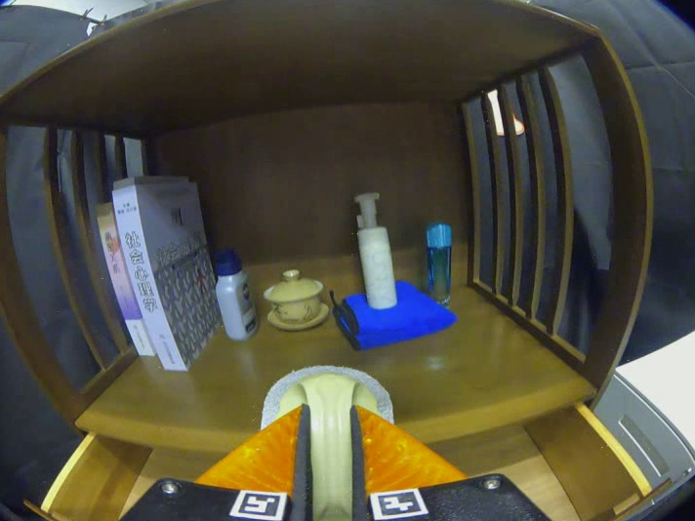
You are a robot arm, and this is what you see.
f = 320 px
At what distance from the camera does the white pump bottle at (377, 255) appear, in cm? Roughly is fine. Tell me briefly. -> The estimated depth of the white pump bottle at (377, 255) from the camera is 43 cm.
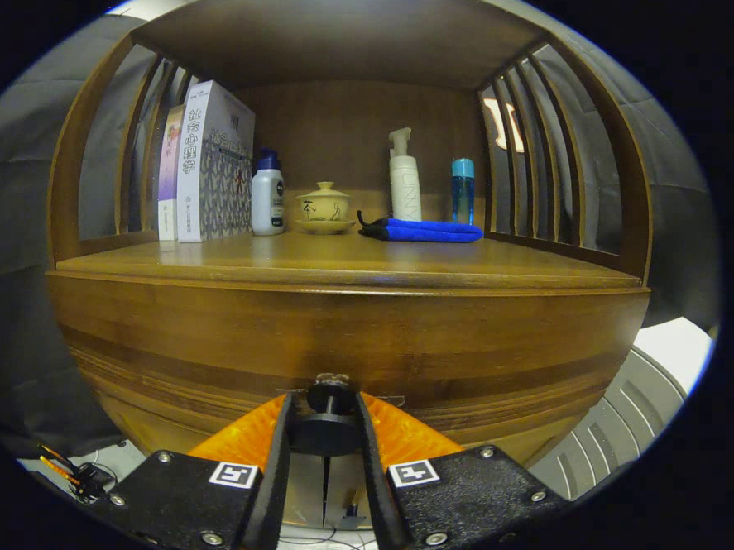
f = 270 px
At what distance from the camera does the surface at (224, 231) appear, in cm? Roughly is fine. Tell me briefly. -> The estimated depth of the surface at (224, 231) from the camera is 32 cm.
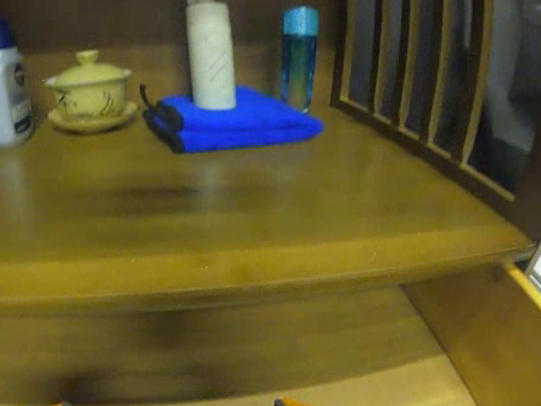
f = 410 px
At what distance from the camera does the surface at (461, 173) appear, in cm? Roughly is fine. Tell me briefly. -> The estimated depth of the surface at (461, 173) from the camera is 32 cm.
